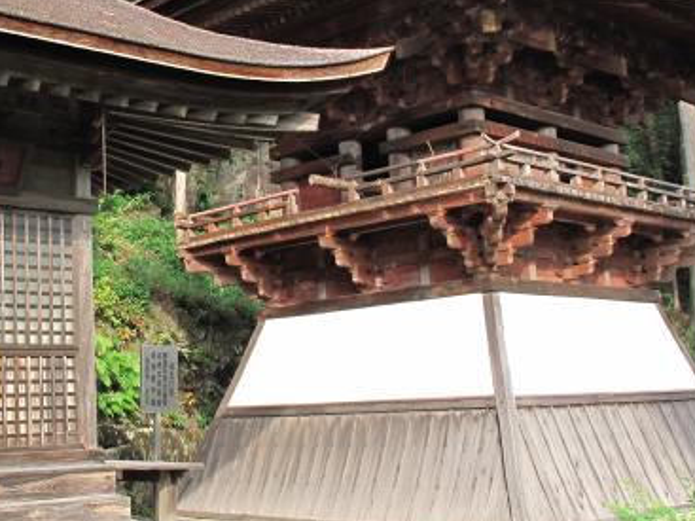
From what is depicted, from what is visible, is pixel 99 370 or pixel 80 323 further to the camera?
pixel 99 370

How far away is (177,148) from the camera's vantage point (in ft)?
35.4

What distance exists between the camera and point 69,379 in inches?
373

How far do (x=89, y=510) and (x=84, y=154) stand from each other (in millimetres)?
3190

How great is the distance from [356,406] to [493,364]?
7.00 ft

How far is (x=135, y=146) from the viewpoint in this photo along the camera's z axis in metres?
10.6

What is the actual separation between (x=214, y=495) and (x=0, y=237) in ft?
23.8

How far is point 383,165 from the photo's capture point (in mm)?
15654

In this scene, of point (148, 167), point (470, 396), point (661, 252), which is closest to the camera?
point (148, 167)

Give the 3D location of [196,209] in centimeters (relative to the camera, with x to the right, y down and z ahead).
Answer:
(-401, -135, 2792)

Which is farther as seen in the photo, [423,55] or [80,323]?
[423,55]

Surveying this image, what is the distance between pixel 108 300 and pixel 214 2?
7377 mm

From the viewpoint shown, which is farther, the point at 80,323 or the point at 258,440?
the point at 258,440

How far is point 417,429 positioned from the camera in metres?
13.7

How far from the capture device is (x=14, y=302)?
9.16 metres

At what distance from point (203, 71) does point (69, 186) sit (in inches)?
71.6

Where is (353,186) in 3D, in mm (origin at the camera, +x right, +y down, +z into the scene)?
(66, -941, 13572)

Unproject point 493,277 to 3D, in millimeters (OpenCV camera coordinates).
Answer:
(1773, 197, 13414)

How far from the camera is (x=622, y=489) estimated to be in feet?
44.4

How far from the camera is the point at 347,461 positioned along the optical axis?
14052 millimetres

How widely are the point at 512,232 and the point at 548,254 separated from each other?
1.63 metres

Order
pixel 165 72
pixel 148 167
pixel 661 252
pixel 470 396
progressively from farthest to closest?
pixel 661 252 → pixel 470 396 → pixel 148 167 → pixel 165 72

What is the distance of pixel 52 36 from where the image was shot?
787cm
